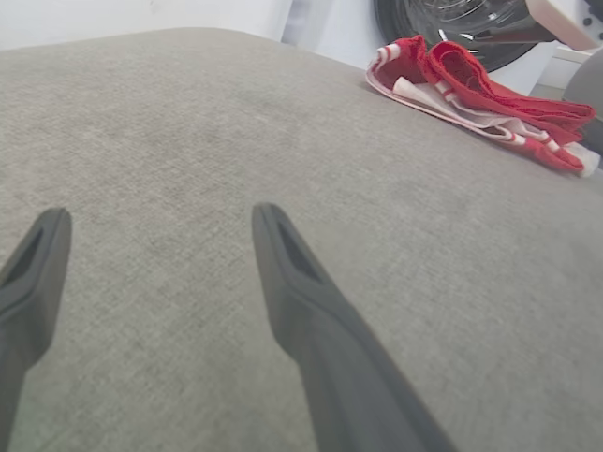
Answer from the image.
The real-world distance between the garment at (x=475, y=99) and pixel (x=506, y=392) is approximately 27 centimeters.
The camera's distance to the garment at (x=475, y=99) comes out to 39 centimeters.
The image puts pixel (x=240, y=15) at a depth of 91 centimeters.
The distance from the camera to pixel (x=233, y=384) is 13 centimeters.
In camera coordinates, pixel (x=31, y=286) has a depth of 7 centimeters.
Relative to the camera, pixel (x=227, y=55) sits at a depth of 39 centimeters.
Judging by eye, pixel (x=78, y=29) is 55 centimeters from the camera.
